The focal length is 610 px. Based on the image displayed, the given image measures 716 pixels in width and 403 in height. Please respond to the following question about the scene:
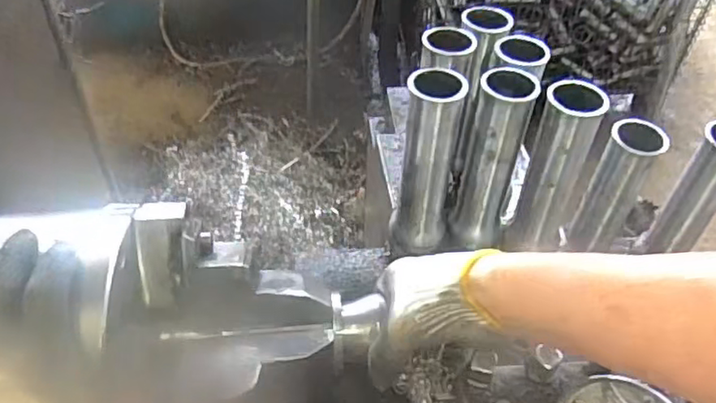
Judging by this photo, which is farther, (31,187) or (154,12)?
(154,12)

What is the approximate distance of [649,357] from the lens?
30.7cm

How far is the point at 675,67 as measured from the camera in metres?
2.03

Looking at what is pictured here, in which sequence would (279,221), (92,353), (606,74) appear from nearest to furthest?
(92,353), (279,221), (606,74)

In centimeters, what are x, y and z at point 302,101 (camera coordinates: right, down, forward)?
(-20.2, -36.5, 222.3)

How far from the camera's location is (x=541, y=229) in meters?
0.61

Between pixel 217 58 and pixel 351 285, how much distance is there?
6.087 feet

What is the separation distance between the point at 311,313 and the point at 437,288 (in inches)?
4.29

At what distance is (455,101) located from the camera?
0.53 metres

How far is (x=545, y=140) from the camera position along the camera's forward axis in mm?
547

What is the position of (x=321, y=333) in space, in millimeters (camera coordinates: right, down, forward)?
(-26, 97, 448)

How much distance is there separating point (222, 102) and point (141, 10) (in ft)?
1.63

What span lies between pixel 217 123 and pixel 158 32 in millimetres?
554

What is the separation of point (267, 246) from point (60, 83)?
0.47 metres

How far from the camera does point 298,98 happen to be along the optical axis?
2.23 meters

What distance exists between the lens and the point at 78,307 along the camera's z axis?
0.37 m

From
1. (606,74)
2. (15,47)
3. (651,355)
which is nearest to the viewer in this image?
(651,355)

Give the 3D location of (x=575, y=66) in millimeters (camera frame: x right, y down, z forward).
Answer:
(744, -461, 2085)

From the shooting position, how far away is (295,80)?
87.51 inches

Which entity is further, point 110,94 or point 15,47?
point 110,94

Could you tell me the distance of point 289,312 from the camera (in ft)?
1.47

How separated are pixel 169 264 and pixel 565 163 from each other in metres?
0.35
